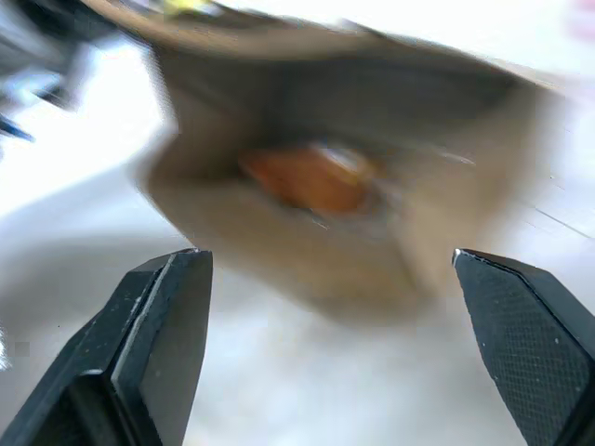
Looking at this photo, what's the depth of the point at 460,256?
9.9 centimetres from the camera.

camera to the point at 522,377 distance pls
The point at 522,377 sits about 7.1 centimetres away.

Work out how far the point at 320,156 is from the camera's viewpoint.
Looks like 22.9 centimetres.

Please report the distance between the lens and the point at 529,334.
Estimated at 6.9 centimetres.

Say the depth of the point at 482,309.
8.7 centimetres.

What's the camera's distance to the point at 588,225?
Somewhere near 19.7 centimetres.

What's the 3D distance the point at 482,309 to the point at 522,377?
Estimated: 1.8 centimetres.

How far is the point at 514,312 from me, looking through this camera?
About 7.3 centimetres from the camera.

